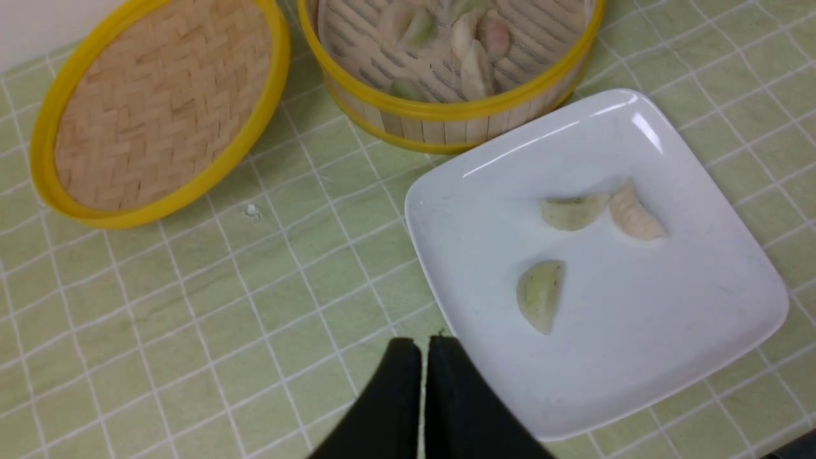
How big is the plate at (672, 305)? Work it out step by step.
Actual size ≈ 23.7 cm
Edge pixels: (526, 124), (662, 397)
Size in pixels = sqrt((662 - 526)^2 + (397 - 124)^2) = 305 px
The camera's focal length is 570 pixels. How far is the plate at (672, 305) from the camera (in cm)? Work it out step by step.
Depth = focal length * actual size / size in pixels = 570 * 23.7 / 305 = 44.3 cm
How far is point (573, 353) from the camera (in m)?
0.437
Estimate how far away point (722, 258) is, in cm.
44.7
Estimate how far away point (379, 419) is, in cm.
8.3
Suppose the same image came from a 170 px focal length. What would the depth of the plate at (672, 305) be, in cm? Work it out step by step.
Depth = focal length * actual size / size in pixels = 170 * 23.7 / 305 = 13.2 cm
